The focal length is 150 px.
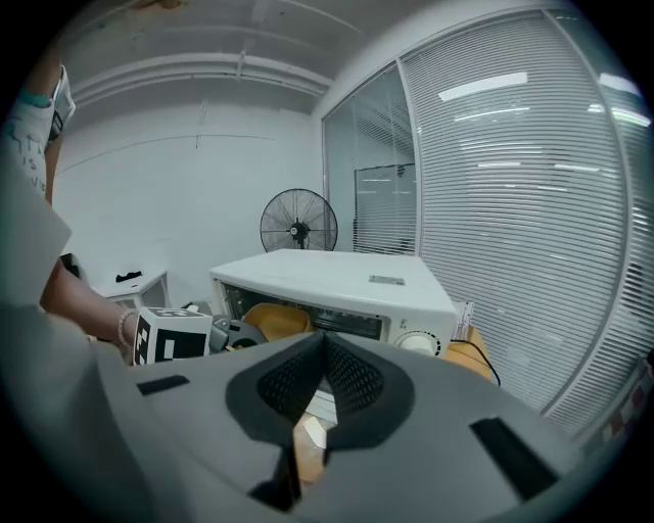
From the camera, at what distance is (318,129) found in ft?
5.10

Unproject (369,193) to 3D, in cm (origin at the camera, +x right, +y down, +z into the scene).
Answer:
(34.3, -53.3, 122.5)

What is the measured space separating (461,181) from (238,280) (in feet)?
3.21

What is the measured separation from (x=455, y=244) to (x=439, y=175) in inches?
15.01

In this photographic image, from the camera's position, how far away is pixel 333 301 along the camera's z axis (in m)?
0.18

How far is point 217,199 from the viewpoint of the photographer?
52.97 inches

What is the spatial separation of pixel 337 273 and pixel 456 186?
82.3 cm

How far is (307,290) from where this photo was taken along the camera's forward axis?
0.19 m

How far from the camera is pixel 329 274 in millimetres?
253

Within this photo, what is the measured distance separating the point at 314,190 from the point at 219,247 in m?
1.28

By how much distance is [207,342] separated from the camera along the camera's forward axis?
0.403 feet

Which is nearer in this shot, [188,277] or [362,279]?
[362,279]

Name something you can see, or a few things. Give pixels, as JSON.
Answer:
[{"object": "blinds", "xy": [510, 91]}]

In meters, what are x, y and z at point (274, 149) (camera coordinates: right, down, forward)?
(-0.637, -1.263, 1.551)

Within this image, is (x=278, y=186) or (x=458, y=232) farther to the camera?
(x=278, y=186)

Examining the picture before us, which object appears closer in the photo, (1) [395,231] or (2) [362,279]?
(2) [362,279]

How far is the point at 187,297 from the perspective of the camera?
4.248 ft

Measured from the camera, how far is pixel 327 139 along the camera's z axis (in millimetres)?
1529
